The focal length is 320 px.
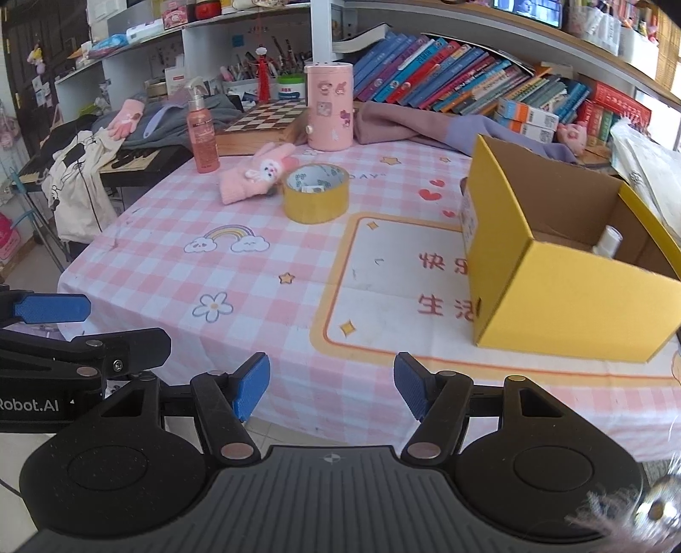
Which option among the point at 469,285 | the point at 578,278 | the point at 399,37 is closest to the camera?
the point at 578,278

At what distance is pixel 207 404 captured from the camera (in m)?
0.073

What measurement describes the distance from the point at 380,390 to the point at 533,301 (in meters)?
0.137

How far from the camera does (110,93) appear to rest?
77.7 centimetres

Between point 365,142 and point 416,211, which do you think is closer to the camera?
point 416,211

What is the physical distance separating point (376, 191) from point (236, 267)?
0.229 meters

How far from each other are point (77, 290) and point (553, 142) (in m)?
0.964

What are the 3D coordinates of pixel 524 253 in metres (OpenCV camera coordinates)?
(0.126, -0.019, 0.178)

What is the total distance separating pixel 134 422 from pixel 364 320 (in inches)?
9.15

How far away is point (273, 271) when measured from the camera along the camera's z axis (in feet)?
1.061

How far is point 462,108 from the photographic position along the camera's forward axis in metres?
0.638

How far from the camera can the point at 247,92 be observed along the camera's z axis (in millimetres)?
791

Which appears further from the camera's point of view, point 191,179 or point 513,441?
point 191,179

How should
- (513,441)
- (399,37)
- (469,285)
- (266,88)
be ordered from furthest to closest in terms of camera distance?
(266,88), (399,37), (469,285), (513,441)

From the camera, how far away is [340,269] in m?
0.324

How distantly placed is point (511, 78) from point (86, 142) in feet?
3.505

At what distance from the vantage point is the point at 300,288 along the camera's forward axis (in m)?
0.306

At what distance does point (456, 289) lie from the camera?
30.2cm

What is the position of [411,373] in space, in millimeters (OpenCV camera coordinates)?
(29, 32, 108)

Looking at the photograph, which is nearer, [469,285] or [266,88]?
[469,285]

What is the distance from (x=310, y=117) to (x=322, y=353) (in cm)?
44.2

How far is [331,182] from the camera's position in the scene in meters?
0.424

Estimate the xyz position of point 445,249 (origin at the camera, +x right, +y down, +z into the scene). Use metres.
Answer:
(0.132, -0.038, 0.346)
